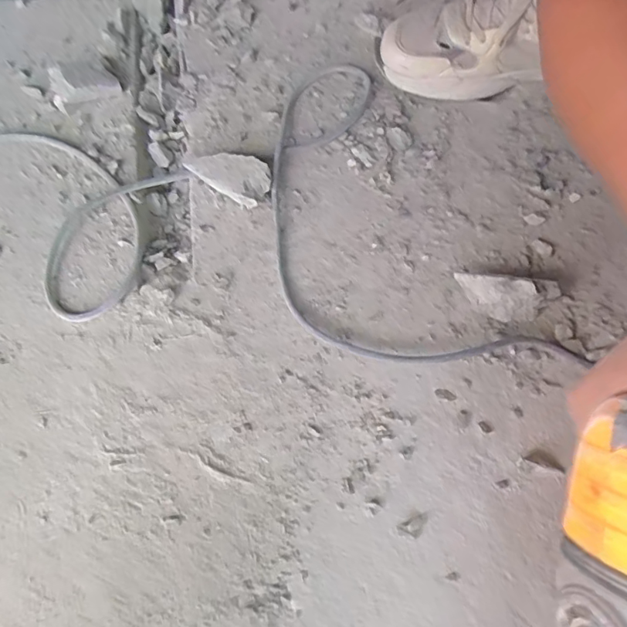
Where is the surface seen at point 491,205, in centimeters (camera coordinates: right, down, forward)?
(17.9, -10.9, 51.9)

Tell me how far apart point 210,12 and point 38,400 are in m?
0.506

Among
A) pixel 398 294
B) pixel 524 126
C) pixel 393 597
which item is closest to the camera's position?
pixel 393 597

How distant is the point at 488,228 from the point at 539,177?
8.2 cm

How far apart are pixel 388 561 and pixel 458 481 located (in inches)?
3.32

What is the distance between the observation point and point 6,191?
0.573m

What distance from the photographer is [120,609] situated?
1.306ft

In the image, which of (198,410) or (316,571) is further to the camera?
(198,410)

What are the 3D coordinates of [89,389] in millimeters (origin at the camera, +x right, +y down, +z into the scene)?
(-203, 69, 468)

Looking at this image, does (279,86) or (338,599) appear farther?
(279,86)

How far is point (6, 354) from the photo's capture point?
48.9 cm

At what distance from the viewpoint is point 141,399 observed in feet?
1.514

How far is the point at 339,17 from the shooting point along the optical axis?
2.082ft

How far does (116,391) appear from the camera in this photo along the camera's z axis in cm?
46.6

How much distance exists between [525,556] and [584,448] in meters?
0.200

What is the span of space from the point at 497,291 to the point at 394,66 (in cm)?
26.2

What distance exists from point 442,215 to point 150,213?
1.020ft

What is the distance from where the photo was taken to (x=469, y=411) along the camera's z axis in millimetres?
443

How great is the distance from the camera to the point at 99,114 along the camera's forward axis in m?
0.605

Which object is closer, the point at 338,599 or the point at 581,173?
the point at 338,599

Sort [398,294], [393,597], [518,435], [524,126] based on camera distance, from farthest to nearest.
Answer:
[524,126] → [398,294] → [518,435] → [393,597]

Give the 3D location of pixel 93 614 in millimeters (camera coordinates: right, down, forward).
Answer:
(-169, 232, 398)

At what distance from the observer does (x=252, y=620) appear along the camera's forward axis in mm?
391
